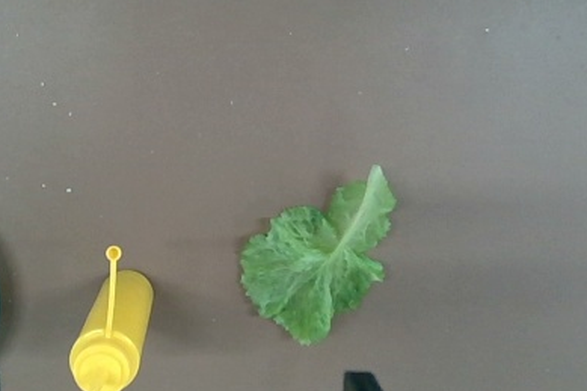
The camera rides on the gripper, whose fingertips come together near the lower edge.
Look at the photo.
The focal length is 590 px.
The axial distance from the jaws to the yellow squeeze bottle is 21 cm.
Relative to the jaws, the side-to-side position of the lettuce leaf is 10 cm to the right.
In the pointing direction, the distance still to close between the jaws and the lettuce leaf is 35 cm.
